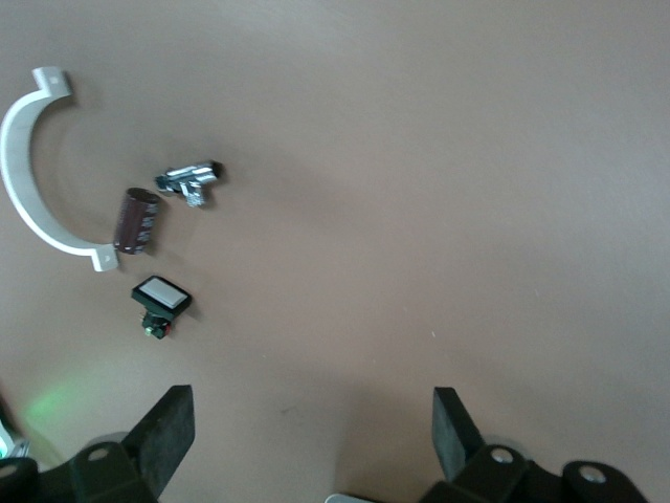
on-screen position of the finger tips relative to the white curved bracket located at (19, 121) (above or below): Below
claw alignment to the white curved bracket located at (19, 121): Left 304 mm / up 174 mm
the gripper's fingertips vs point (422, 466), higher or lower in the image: Higher
